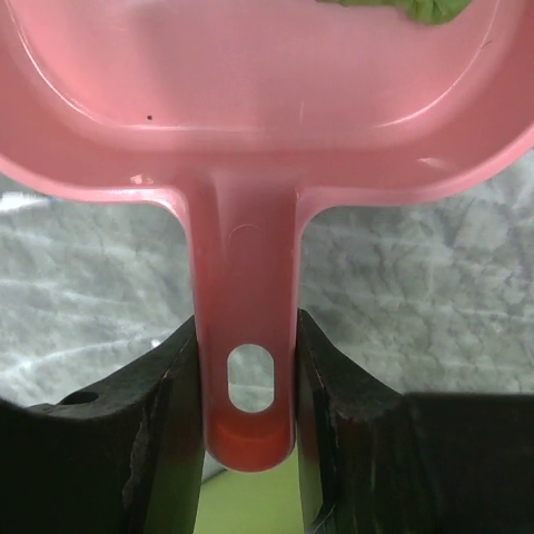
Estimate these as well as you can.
Could you tell me whether the handle would fit into a gap 5 centimeters wide? (Y/N) Y
